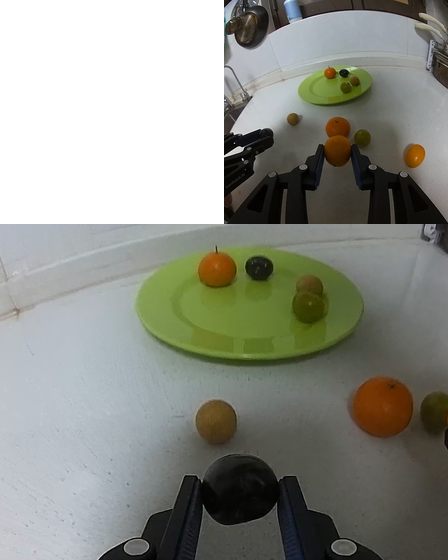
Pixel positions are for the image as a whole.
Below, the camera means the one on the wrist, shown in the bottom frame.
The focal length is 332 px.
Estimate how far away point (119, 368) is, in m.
0.255
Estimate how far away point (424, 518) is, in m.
0.163
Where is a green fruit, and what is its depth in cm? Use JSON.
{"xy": [309, 306], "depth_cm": 27.4}
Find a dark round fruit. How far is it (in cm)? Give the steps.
Position in the image: (239, 489)
Edges: (232, 454), (247, 522)
Apparent size = sqrt((247 - 232)^2 + (522 - 454)^2) = 70 px
Physical size ≈ 2.5 cm
Depth = focal length * physical size / apparent size = 332 * 2.5 / 70 = 11.9 cm
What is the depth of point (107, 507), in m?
0.171
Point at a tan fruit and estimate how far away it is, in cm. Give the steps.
Position in the image: (215, 421)
Edges: (216, 399), (216, 445)
Apparent size = 445 - 399 = 46 px
Physical size ≈ 2.7 cm
Depth = focal length * physical size / apparent size = 332 * 2.7 / 46 = 19.5 cm
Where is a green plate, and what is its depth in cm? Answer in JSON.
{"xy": [189, 311], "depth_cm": 30.1}
